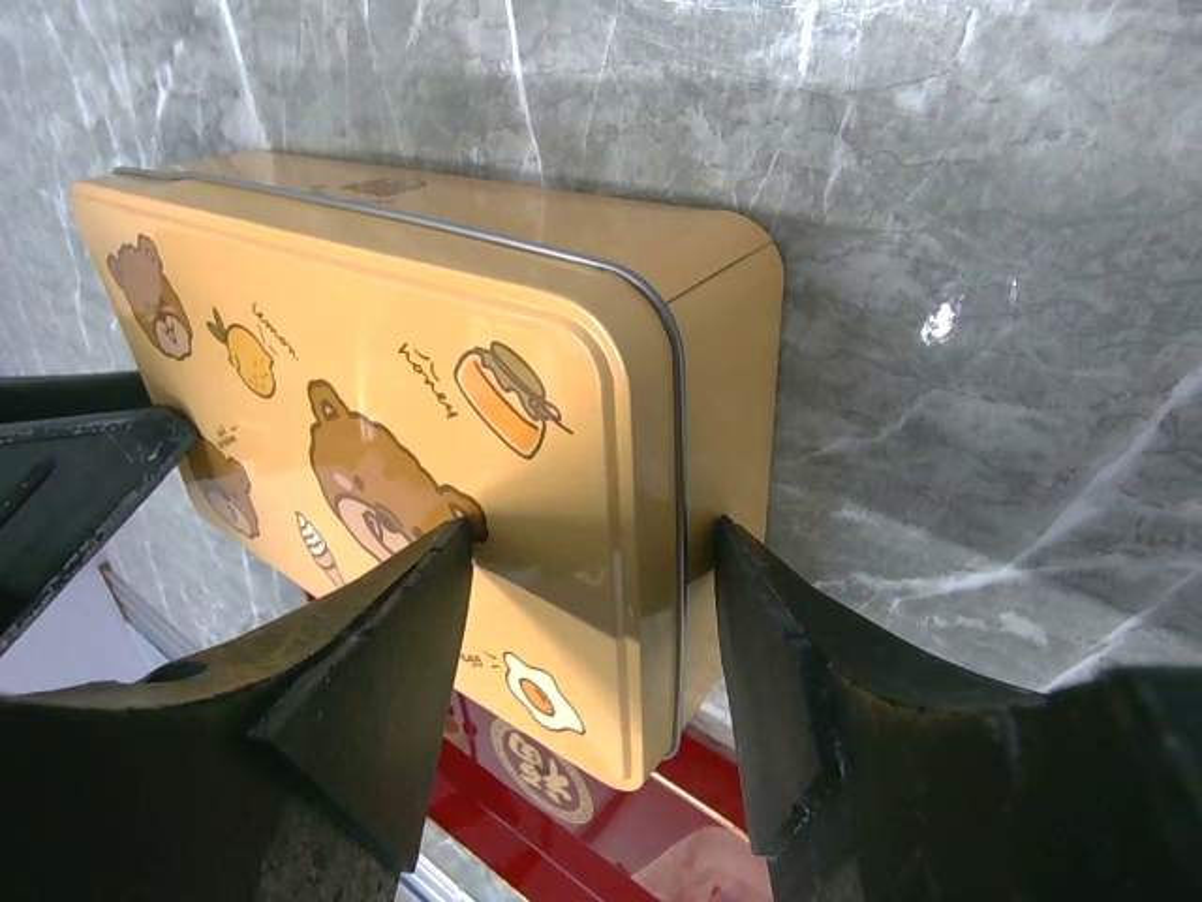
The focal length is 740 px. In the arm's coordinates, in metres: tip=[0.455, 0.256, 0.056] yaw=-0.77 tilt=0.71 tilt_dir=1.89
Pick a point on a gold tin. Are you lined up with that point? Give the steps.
Gold tin: at (399, 352)
Spot straight below the gripper: (588, 538)
Error right in the image ≈ -0.030 m
Error up in the image ≈ 0.038 m
Image right, in the arm's axes = (cos(yaw), sin(yaw)) = (cos(-0.77), sin(-0.77)) = (0.718, -0.696)
Image up, in the arm's axes = (-sin(yaw), cos(yaw)) = (0.696, 0.718)
Move = error right × image right + error up × image up = -0.030 × (0.718, -0.696) + 0.038 × (0.696, 0.718) = (0.005, 0.048) m
New position = tip + move = (0.455, 0.256) + (0.005, 0.048) = (0.460, 0.304) m
Length of the move = √(0.005² + 0.048²) = 0.048 m
Lined up (within 0.02 m)? 0.048 ≥ 0.02, so no
